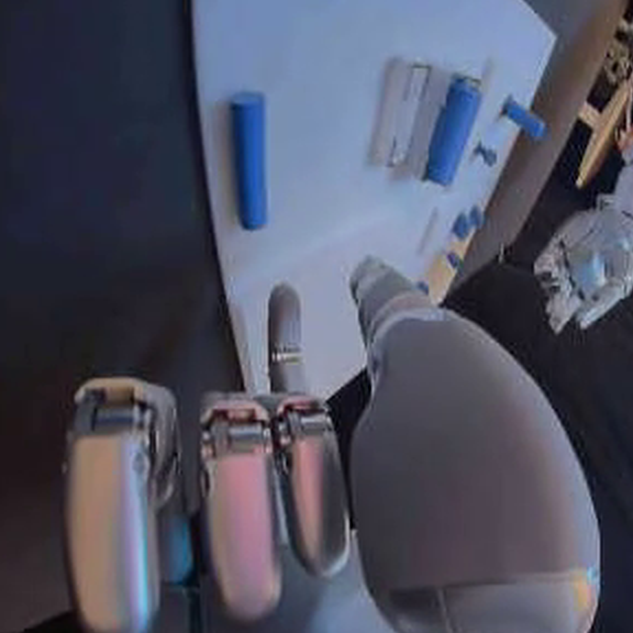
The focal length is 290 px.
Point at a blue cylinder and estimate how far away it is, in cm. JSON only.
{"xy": [247, 110], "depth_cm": 9.1}
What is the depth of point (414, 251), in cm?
30.4
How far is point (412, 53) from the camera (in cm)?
13.7
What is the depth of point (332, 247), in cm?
20.7
